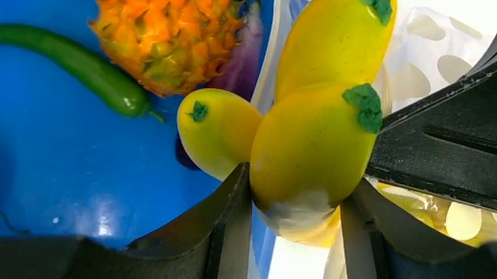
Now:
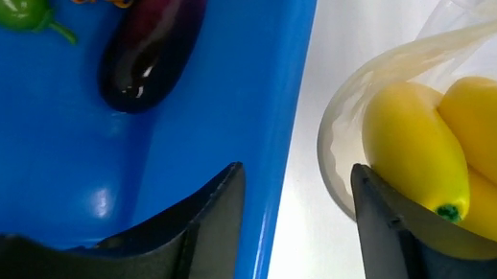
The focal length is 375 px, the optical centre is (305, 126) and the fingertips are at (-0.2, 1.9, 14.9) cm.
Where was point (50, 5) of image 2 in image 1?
[148, 100]
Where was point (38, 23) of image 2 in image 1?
[141, 111]
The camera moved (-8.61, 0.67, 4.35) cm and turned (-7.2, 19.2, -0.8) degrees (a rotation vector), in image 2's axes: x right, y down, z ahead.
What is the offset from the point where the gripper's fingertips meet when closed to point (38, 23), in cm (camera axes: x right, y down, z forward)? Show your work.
Match in image 1: (141, 111)
Lens distortion: small
With the camera's turn undone = (141, 111) rotated by (7.2, -19.2, 0.8) degrees = (-47, 49)
Parallax in x = -47 - 38 = -85 px
Pixels from centre = -47 - 305 = -352 px
Depth = (focal length * move right - pixels from centre * move ahead) / parallax = (375 * (-8.61) - (-352) * 4.35) / (-85) = (-3228.75 - (-1531.2)) / (-85) = -1697.55 / (-85) = 20.0 cm
Right of the camera ~ -14.4 cm
Down from the camera ~ -5.6 cm
From the fingertips = (right, down, depth) - fingertips = (-14.4, -5.6, 20.0) - (-0.2, 1.9, 14.9) = (-14.2, -7.5, 5.1) cm
Between the fingers? no
